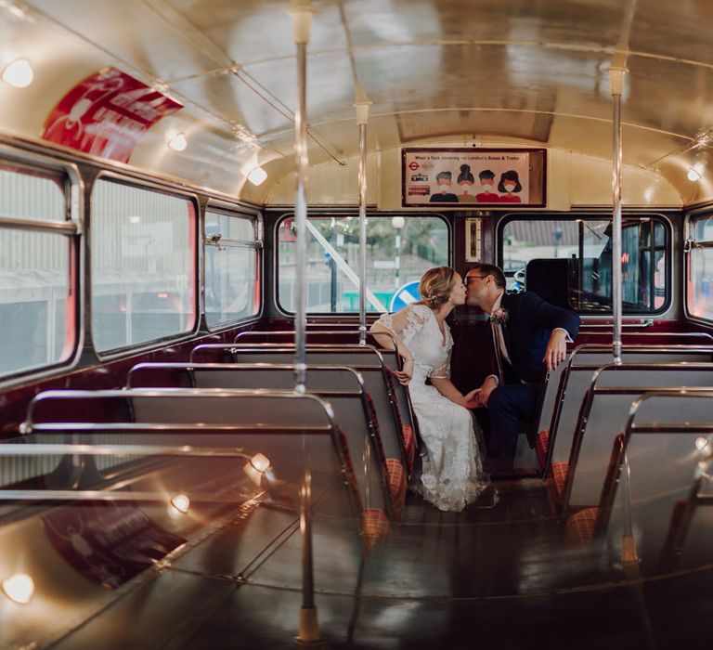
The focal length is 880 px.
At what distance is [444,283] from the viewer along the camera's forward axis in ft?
19.4

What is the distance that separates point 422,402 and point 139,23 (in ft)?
10.2

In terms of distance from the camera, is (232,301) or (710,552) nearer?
(710,552)

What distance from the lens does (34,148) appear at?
143 inches

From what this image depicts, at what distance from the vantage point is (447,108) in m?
5.84

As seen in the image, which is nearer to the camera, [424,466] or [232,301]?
[424,466]

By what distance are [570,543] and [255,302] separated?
430cm

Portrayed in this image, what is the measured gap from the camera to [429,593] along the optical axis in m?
3.15

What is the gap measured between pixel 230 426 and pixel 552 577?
1309mm

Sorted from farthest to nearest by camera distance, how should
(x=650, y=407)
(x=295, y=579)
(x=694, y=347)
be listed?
(x=694, y=347) → (x=650, y=407) → (x=295, y=579)

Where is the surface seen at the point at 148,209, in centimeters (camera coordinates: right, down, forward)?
(-120, -66, 506)

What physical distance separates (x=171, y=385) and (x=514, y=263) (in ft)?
11.0

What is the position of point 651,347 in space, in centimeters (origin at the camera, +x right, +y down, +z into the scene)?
(169, 13, 504)

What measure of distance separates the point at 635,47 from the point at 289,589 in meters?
2.79

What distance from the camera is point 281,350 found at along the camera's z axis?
5.18 m

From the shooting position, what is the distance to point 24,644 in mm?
2480

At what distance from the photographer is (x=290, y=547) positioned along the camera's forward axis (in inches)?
117

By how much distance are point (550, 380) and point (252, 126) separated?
2.40 m

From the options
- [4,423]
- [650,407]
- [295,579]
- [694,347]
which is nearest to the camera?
[295,579]

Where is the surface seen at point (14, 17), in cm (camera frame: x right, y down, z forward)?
(-118, -106, 304)

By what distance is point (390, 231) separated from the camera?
730 cm

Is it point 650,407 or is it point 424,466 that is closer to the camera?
point 650,407

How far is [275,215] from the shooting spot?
7414 mm
